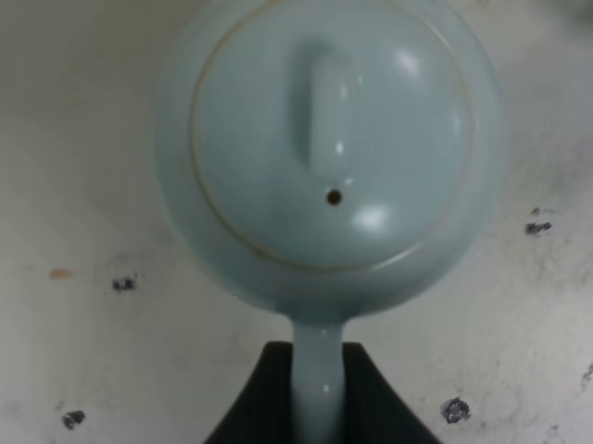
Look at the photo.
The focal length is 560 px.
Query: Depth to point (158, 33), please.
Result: 22.0 cm
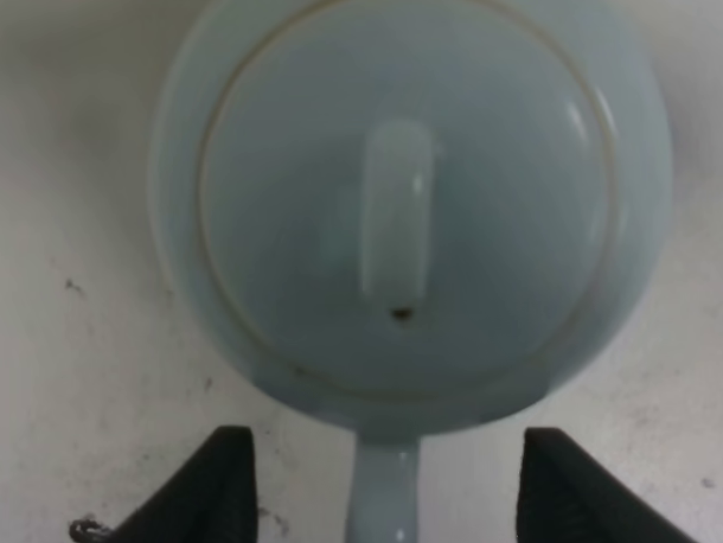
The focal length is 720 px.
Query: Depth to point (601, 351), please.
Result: 15.9 cm
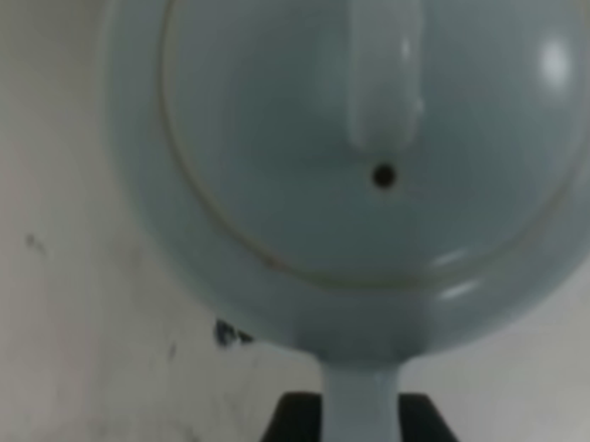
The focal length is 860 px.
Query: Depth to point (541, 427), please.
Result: 18.6 cm
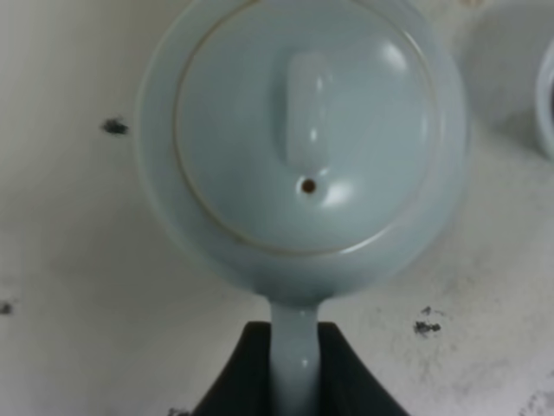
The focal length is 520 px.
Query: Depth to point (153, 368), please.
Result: 20.3 cm
